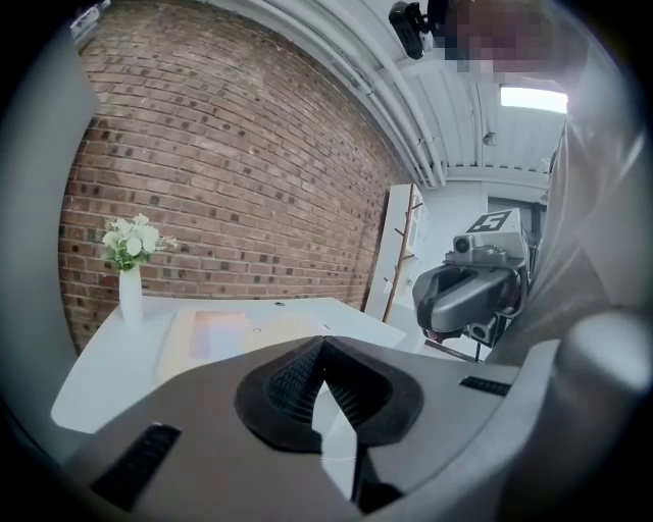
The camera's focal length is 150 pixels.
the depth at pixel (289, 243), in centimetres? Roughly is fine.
It's 89 cm away.

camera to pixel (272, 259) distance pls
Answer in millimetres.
It's roughly 843 mm from the lens.

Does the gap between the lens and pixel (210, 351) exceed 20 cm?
yes

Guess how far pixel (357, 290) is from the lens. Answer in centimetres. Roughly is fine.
Maybe 149 cm.

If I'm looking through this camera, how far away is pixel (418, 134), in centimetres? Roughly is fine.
136 cm or so.

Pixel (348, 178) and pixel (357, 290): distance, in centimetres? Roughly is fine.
I get 101 cm.

